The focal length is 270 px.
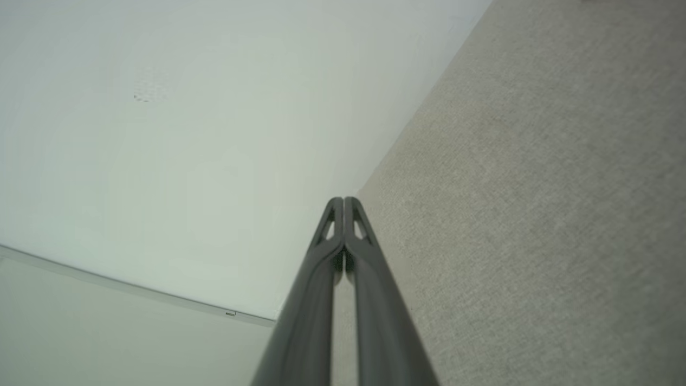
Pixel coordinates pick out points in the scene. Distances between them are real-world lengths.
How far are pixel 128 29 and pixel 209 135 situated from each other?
25.5 centimetres

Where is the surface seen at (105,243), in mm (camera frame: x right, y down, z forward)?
(-788, 169, 851)

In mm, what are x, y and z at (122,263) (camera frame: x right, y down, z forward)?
(-775, 249, 905)

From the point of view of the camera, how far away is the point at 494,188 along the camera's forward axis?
203 millimetres

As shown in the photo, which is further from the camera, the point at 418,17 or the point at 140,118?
the point at 140,118

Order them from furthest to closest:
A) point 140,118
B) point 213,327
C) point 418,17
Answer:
point 213,327 → point 140,118 → point 418,17

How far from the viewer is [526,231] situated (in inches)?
6.68

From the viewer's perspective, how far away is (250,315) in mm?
1088

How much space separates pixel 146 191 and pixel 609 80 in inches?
36.34

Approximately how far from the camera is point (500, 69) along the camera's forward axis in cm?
25.1

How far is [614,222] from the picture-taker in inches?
5.19

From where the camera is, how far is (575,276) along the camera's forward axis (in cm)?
13.9

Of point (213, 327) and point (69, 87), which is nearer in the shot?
point (69, 87)

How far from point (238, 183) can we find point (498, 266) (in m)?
0.66

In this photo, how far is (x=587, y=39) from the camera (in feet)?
0.59

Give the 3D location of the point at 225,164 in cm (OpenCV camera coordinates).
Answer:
(-30.5, -7.4, 68.0)

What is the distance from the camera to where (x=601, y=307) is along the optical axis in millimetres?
125

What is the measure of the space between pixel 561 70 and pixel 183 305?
128.3cm

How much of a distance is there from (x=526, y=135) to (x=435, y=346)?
17.2 centimetres

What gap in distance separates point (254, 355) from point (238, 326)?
0.14 meters

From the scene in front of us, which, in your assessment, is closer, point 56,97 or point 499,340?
point 499,340

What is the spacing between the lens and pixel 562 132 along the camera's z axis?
17.3cm

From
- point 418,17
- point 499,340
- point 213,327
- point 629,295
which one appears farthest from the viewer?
point 213,327
